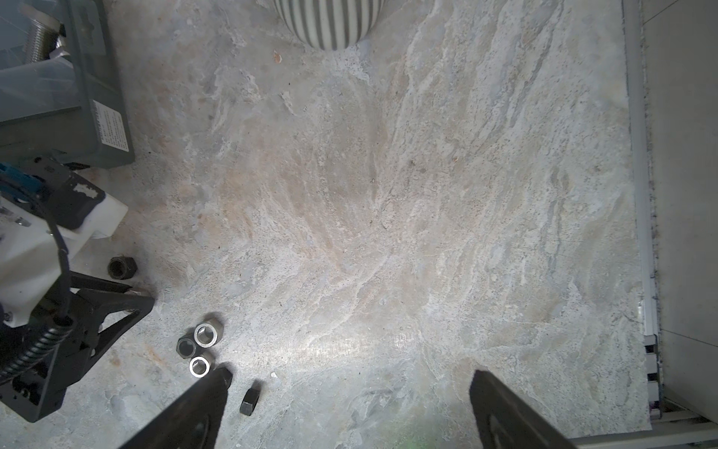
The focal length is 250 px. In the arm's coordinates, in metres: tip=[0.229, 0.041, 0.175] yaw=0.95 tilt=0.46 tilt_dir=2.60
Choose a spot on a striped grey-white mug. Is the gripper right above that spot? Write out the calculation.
Striped grey-white mug: pixel (330, 24)
Where the gripper would land: (350, 292)
Gap right in the image ≈ -0.015 m
Gap up in the image ≈ 0.210 m
Image right, in the arm's axes = (cos(yaw), sin(yaw)) = (cos(0.95), sin(0.95)) = (0.582, 0.813)
Image up, in the arm's axes = (-sin(yaw), cos(yaw)) = (-0.813, 0.582)
Move = gap right * image right + gap up * image up = -0.015 * (0.582, 0.813) + 0.210 * (-0.813, 0.582) = (-0.179, 0.110) m
New position = tip + move = (0.229, 0.041) + (-0.179, 0.110) = (0.050, 0.151) m
Length of the move = sqrt((-0.179)^2 + 0.110^2) = 0.210 m
Lined up (within 0.02 m)? 0.210 >= 0.02, so no
